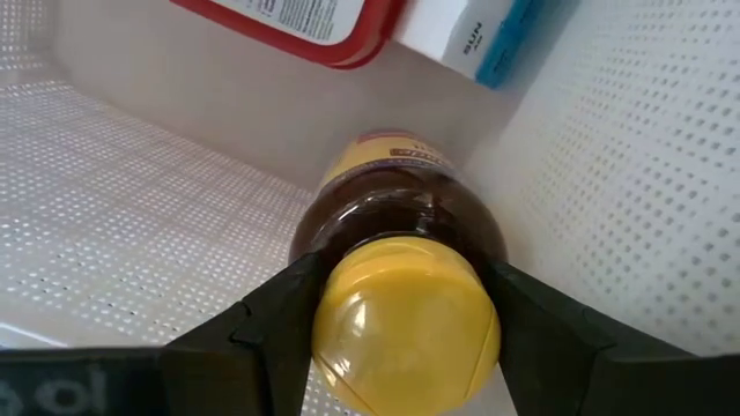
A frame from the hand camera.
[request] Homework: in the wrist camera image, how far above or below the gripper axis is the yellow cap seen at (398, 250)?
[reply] 1.8 centimeters up
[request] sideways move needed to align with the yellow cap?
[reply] 0.4 centimeters left
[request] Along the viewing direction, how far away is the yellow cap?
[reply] 8.4 centimeters
